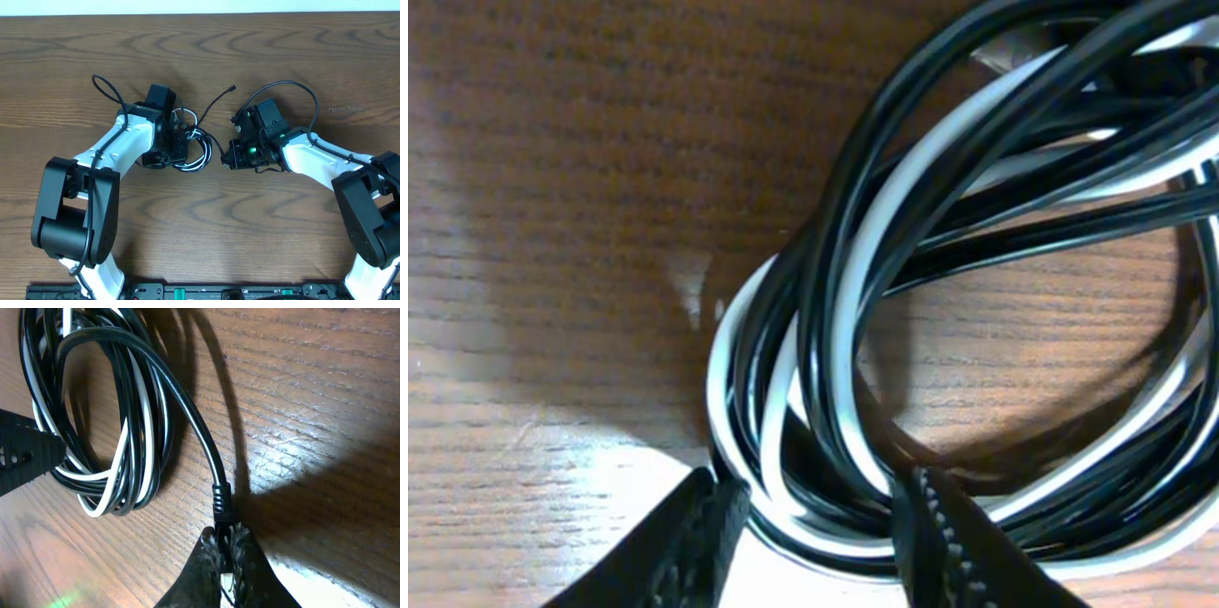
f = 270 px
Tell me the distance from the camera to point (186,436). Measure in cm. Leave out the unit. 11.0
Point (133,489) and point (255,465): distance, in cm? Leave out the unit. 5.2
Which is closer: point (133,489), point (94,458)? point (133,489)
Check whether the distance from the camera to point (255,465) is below 14 centimeters. yes
Need the farther of point (245,508) and point (367,569) from the camera. point (245,508)
In this picture, how far from the camera is point (294,357), in cm? Leave out the unit. 7.8
what is distance between point (94,458) and point (294,357)
Measure in cm. Leave out the unit. 12.1
